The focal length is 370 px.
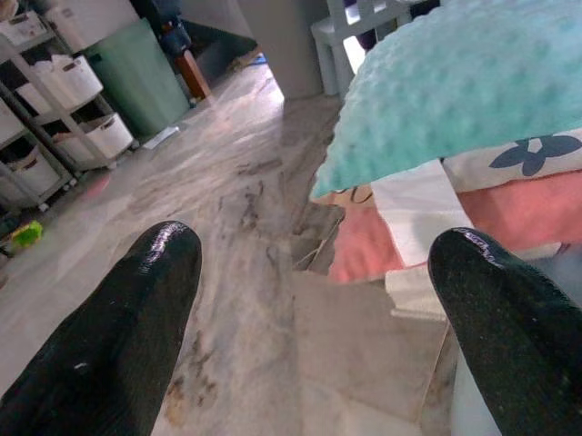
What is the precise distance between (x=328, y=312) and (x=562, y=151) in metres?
0.582

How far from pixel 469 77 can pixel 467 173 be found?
6.2cm

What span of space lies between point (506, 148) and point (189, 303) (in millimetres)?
222

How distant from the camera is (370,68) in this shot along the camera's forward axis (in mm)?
325

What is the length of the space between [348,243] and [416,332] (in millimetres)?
399

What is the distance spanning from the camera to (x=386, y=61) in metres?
0.305

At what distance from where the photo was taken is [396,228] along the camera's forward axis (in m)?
0.239

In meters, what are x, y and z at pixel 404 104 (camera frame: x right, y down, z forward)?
(0.075, -0.078, 0.258)

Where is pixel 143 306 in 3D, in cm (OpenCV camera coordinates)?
(-2.8, 1.6, 6.8)

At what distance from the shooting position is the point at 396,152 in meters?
0.249

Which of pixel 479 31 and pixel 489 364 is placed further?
pixel 479 31

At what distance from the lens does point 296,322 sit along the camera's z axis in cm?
76.9

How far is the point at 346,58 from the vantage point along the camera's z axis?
4.201ft

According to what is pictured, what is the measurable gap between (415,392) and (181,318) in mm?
587

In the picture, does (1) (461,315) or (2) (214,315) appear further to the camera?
(2) (214,315)

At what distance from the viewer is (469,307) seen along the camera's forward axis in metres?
0.084

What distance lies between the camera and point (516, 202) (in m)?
0.261

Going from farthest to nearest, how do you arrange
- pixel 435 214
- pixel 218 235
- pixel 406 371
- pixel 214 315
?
1. pixel 218 235
2. pixel 214 315
3. pixel 406 371
4. pixel 435 214

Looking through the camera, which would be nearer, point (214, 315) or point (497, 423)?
point (497, 423)

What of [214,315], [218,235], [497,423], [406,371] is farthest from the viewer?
[218,235]

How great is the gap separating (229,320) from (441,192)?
0.697 metres

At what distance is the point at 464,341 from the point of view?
0.090m

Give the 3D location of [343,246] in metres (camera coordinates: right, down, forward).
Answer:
(0.043, 0.027, 0.339)
